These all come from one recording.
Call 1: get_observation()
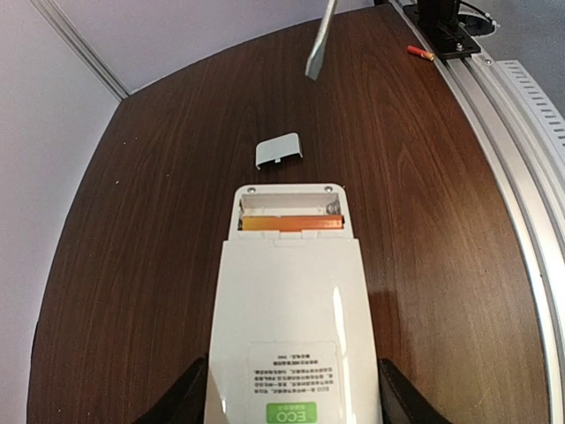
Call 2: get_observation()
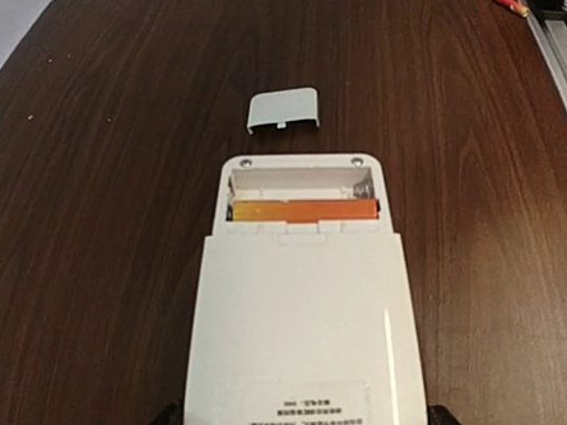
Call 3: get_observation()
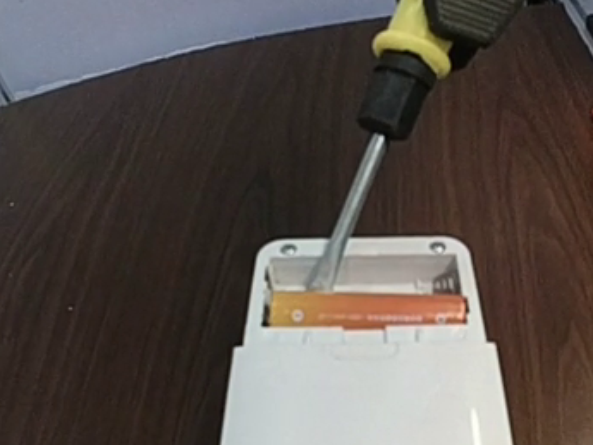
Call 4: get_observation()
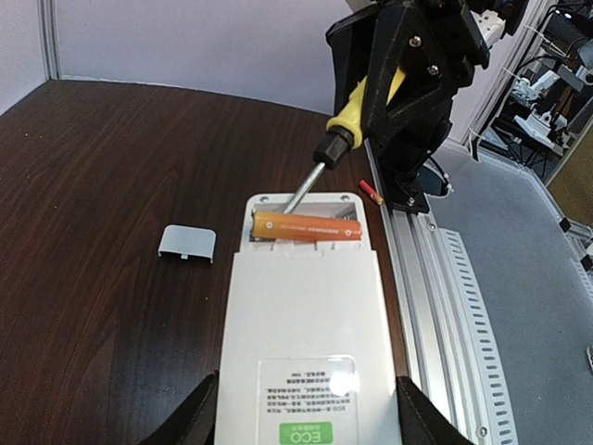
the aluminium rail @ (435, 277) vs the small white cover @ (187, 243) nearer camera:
the small white cover
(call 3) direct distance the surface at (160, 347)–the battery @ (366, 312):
24.6 centimetres
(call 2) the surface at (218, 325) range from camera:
10.0 centimetres
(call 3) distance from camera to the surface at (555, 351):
26.8 centimetres
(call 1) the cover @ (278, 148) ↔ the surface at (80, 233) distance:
38.8 centimetres
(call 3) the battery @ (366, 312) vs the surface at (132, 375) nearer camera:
the battery @ (366, 312)
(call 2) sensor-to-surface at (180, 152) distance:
34.1 centimetres
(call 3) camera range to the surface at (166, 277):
38.0 centimetres
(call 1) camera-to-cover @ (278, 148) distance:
34.0 centimetres
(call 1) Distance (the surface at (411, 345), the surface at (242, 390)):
17.4 centimetres
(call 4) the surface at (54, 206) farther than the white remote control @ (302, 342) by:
19.1 centimetres
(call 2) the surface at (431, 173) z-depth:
27.9 centimetres
